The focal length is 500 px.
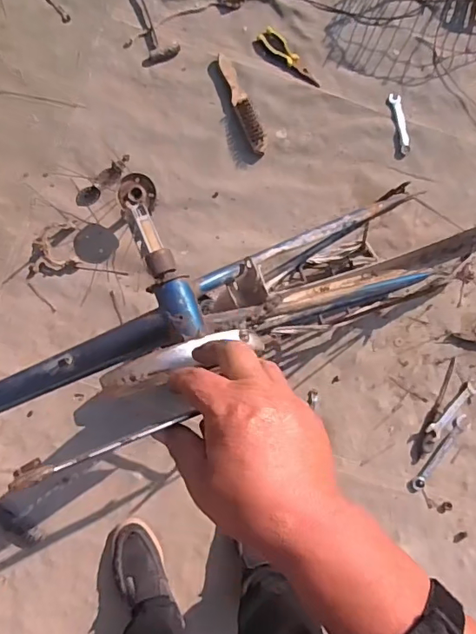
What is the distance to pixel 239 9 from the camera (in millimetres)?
1188

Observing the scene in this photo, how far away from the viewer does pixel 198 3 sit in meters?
1.175

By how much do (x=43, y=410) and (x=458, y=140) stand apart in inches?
45.43

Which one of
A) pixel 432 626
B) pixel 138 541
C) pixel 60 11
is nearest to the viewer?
pixel 432 626

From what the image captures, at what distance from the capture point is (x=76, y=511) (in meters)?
1.063

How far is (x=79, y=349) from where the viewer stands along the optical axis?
0.550 metres

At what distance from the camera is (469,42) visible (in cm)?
123.3

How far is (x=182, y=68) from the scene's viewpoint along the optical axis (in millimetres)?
1168

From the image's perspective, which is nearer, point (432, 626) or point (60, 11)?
point (432, 626)

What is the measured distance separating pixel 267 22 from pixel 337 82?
0.220 metres

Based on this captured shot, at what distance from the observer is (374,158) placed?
3.902 feet

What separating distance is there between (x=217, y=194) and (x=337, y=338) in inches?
16.91

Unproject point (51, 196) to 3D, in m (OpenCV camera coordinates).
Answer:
(-0.420, -0.271, 1.119)

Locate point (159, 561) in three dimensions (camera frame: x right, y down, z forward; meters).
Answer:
(-0.164, 0.509, 1.034)

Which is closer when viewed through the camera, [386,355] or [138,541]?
[138,541]

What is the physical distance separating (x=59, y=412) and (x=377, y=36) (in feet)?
3.800

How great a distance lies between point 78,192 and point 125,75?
0.979ft

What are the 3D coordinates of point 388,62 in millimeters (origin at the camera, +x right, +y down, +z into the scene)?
(364, -614, 1201)

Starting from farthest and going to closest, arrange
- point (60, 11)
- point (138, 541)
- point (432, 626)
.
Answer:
point (60, 11) > point (138, 541) > point (432, 626)

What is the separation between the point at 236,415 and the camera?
11.97 inches

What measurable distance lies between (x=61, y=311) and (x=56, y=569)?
21.49 inches

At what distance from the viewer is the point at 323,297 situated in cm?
60.7

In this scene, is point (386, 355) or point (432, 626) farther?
point (386, 355)
